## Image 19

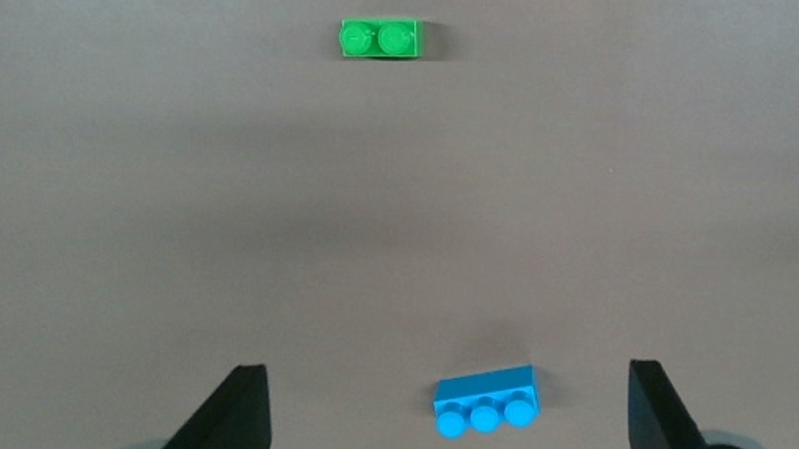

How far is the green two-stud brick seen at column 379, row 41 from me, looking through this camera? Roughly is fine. 49 centimetres.
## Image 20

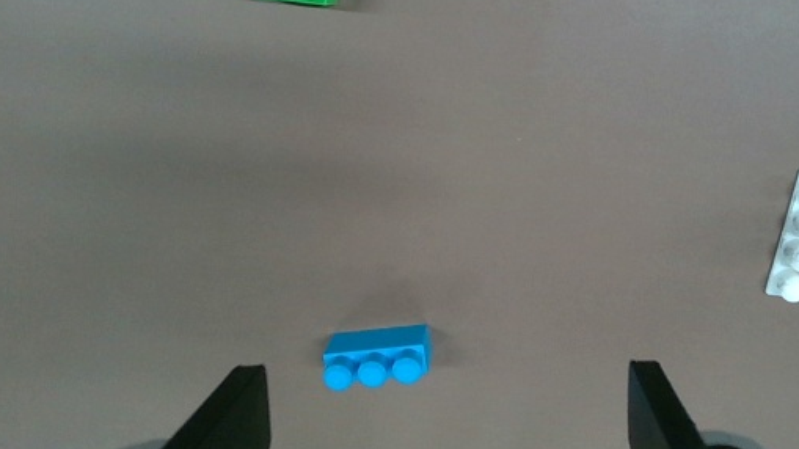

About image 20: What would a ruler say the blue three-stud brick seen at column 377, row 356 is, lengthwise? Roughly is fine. 10 centimetres.
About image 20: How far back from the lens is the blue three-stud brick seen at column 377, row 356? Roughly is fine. 56 centimetres.
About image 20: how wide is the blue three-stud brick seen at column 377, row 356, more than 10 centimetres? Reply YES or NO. NO.
